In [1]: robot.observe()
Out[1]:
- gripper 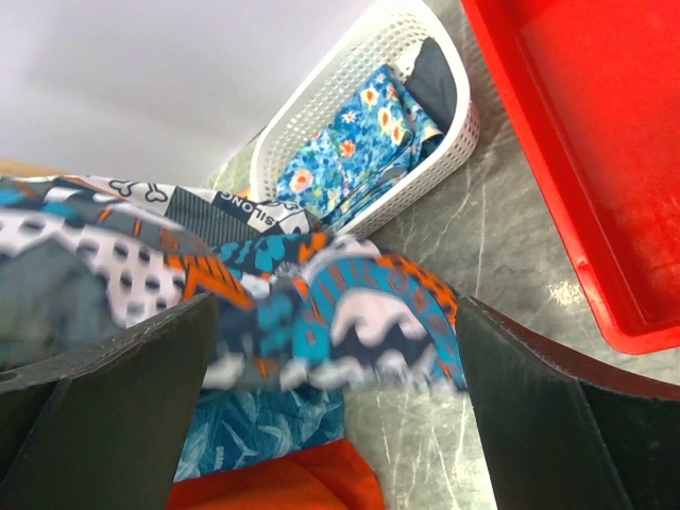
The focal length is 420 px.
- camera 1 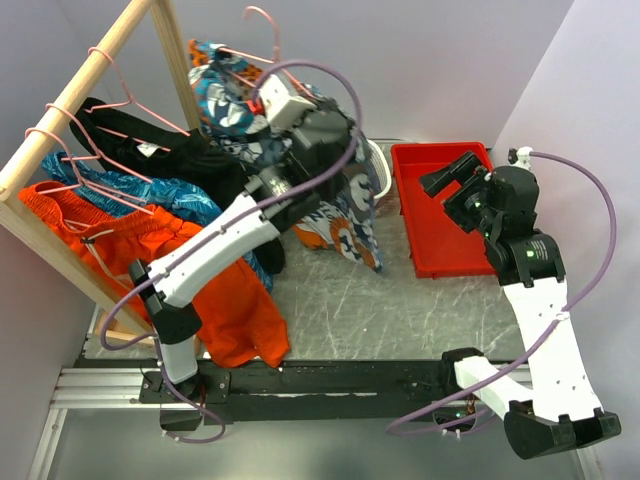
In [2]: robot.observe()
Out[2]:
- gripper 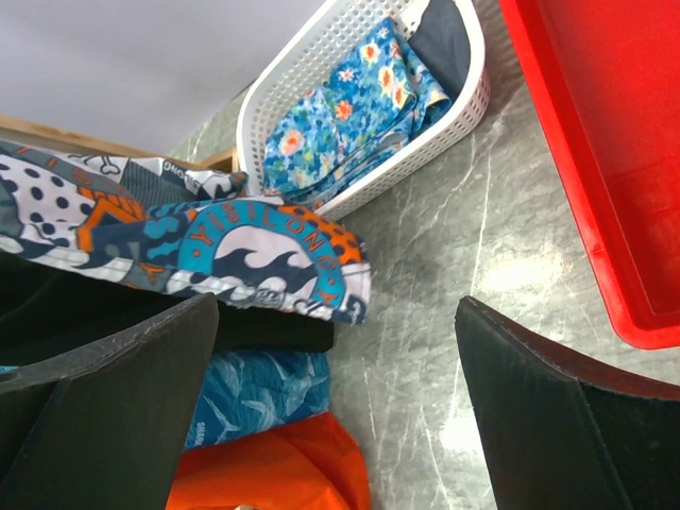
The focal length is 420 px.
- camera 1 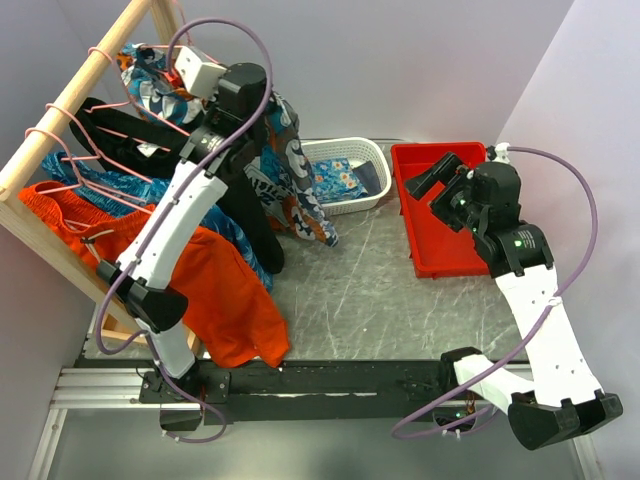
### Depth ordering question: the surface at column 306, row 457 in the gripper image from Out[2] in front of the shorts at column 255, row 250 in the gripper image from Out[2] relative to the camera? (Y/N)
N

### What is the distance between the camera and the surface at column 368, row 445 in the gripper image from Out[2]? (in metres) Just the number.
0.528

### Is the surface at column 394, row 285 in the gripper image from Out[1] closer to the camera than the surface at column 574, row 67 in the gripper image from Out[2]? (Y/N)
Y

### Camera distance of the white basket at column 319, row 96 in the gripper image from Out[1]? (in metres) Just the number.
0.606

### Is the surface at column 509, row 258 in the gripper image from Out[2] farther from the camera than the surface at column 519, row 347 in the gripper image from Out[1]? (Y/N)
Y

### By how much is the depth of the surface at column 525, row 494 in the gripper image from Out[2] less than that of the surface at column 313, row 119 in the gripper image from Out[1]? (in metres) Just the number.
0.542

